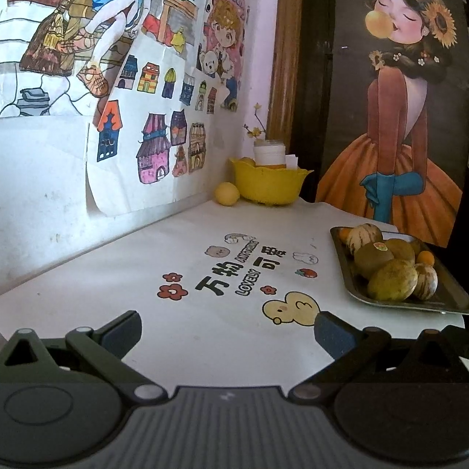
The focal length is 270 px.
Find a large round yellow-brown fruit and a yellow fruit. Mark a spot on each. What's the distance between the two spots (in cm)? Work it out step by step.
Large round yellow-brown fruit: at (394, 282), depth ≈ 26.3 cm
Yellow fruit: at (226, 193), depth ≈ 61.1 cm
Gap across the image ≈ 25.2 cm
Depth gap = 61.1 − 26.3 = 34.8 cm
Distance = √(gap across the image² + depth gap²) = √(25.2² + 34.8²) = 43.0 cm
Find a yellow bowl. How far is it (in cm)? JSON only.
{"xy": [260, 185], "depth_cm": 63.1}
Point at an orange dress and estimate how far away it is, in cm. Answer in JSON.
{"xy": [426, 216], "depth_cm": 83.2}
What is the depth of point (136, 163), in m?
0.371
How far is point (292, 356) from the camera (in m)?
0.205
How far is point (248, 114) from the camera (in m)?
0.723
